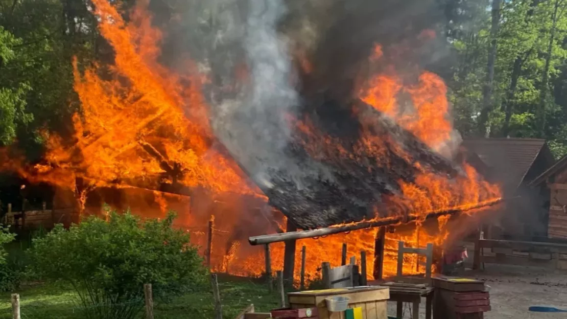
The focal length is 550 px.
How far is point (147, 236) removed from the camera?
7938 mm

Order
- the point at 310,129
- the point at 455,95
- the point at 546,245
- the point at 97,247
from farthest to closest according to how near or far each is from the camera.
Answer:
the point at 455,95 > the point at 546,245 > the point at 310,129 > the point at 97,247

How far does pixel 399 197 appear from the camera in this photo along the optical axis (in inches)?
556

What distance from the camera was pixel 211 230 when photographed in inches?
498

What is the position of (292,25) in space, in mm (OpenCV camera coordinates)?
(270, -4046, 16594)

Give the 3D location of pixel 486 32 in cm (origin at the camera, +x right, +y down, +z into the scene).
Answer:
(1391, -872, 3778)

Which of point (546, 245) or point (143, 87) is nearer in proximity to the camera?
point (143, 87)

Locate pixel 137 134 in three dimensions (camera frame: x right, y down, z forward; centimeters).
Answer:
(-388, -67, 1459)

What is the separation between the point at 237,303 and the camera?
10.0 meters

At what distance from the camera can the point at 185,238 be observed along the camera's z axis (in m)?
8.20

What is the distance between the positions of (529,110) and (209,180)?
3091 centimetres

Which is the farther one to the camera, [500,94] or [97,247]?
[500,94]

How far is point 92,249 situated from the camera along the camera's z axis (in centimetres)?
755

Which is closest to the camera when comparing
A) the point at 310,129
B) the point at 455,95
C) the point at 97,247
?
the point at 97,247

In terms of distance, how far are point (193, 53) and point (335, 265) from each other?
6.71 m

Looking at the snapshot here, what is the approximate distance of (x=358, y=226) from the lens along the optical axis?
12.0 meters

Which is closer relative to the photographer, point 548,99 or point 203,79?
point 203,79

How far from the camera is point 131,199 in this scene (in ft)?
55.4

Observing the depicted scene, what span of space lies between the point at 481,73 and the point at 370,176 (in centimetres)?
2603

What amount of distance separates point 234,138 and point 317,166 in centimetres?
229

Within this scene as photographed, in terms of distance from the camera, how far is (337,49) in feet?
57.1

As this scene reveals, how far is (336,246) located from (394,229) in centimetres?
211

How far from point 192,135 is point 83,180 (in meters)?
7.75
